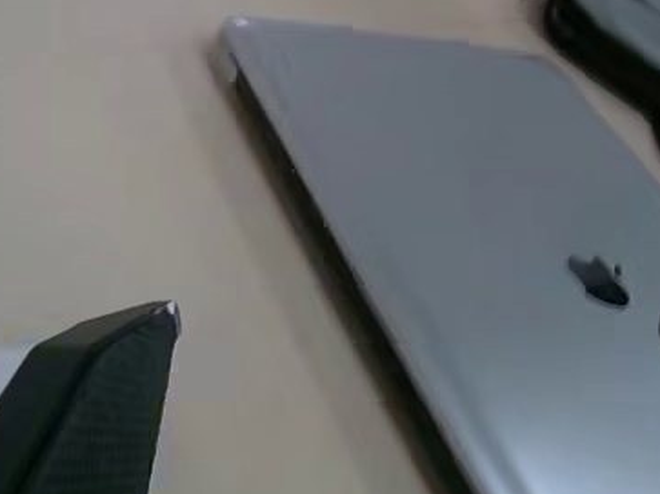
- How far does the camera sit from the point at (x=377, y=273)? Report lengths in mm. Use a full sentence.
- The point at (x=377, y=273) appears at a camera distance of 238 mm.
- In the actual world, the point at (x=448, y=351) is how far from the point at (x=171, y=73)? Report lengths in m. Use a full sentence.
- A string stretched from the point at (x=448, y=351) to the point at (x=171, y=73) would measure 0.164 m.
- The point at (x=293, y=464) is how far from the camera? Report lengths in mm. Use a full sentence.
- Seen from the camera, the point at (x=293, y=464) lies at a depth of 198 mm.
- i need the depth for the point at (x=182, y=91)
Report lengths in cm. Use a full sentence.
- The z-distance from the camera to the point at (x=182, y=91) is 29.4 cm.
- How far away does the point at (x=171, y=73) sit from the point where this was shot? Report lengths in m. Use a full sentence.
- The point at (x=171, y=73) is at a depth of 0.300 m.
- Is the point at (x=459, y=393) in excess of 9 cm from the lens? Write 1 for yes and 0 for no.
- 1
